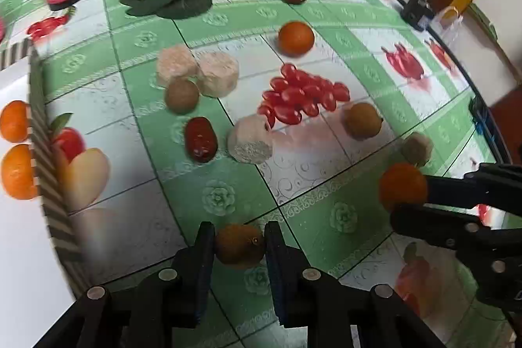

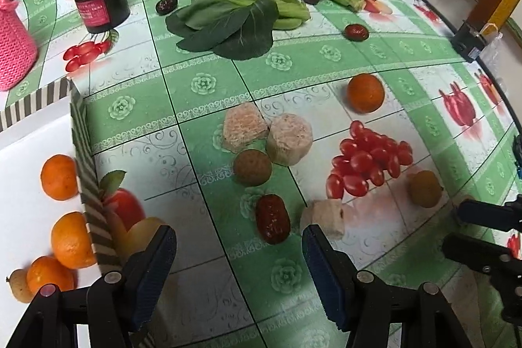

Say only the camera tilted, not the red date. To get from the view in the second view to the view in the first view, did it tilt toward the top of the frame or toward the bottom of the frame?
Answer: toward the bottom of the frame
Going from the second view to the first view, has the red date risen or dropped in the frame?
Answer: risen
